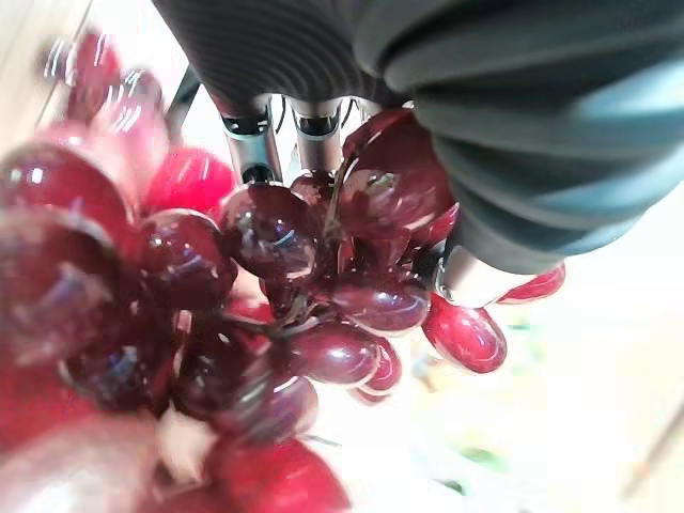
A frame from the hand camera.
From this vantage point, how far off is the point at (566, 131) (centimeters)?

4.2 cm

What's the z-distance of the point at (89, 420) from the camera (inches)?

2.9 in

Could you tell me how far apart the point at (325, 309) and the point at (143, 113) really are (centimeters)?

16.0 cm

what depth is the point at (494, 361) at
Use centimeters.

11.5 cm

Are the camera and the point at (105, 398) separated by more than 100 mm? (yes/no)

no

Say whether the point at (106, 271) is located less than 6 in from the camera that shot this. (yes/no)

yes

